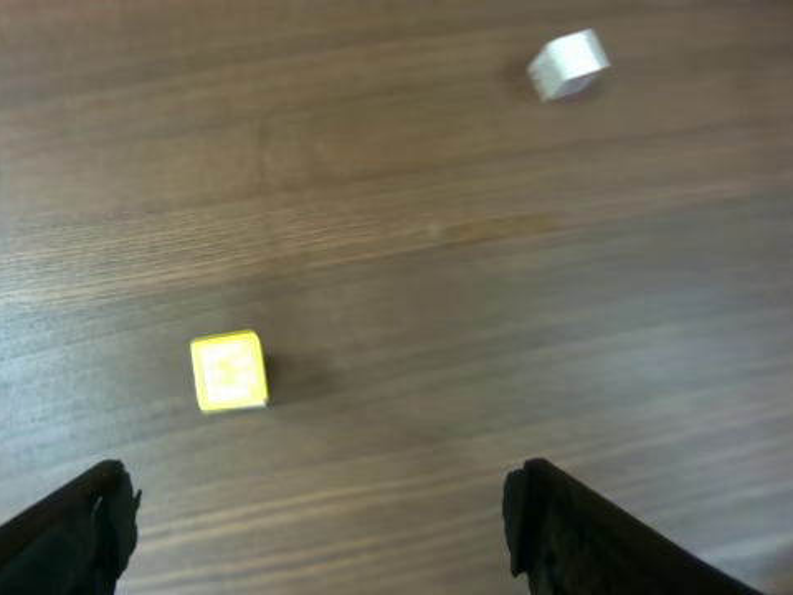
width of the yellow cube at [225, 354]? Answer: about 1.1 in
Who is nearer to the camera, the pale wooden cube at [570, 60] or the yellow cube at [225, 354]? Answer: the yellow cube
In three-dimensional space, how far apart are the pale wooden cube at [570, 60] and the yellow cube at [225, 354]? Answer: about 12.0 in
